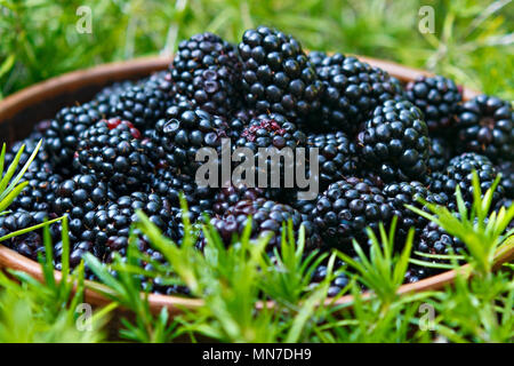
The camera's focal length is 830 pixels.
Depth to the blackberry seen at (260, 221), please. No need to be exact.
Answer:
8 inches
How long is the blackberry seen at (260, 221) please? No need to be exact.
Answer:
1 inch
